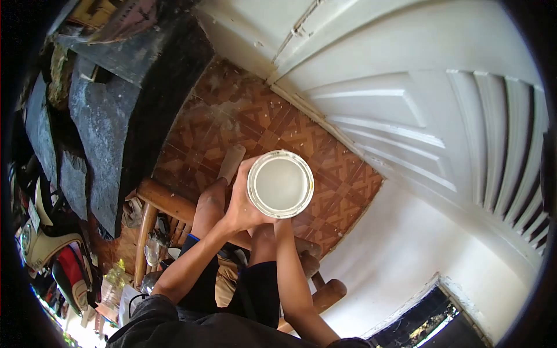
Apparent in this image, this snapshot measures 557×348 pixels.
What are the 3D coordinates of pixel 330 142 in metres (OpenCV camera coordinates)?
(0.281, -0.175, 1.007)

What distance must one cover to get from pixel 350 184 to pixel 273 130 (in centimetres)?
62.2

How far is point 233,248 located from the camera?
0.80m

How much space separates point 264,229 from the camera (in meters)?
0.60

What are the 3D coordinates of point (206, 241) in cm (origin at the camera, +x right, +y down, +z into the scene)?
(-15.4, 14.0, 32.0)

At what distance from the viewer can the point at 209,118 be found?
824mm

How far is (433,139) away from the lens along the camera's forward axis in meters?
0.29

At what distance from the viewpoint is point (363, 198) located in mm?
1203

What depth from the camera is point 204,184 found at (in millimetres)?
902

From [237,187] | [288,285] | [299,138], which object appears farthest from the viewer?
[299,138]

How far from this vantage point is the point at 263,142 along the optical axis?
935 millimetres

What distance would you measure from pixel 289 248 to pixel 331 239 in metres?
0.94

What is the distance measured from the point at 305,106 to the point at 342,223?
881 millimetres

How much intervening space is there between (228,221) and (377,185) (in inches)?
47.29

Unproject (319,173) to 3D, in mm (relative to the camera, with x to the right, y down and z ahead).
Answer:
(218, 8, 1051)

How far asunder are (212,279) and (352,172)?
39.36 inches

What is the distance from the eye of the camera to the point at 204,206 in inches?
19.11

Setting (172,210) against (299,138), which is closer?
(172,210)

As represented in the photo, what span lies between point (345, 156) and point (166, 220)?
1.05 m

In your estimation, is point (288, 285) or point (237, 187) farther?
point (288, 285)

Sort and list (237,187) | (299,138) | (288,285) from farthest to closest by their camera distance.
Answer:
(299,138) → (288,285) → (237,187)

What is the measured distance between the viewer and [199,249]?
1.040 feet
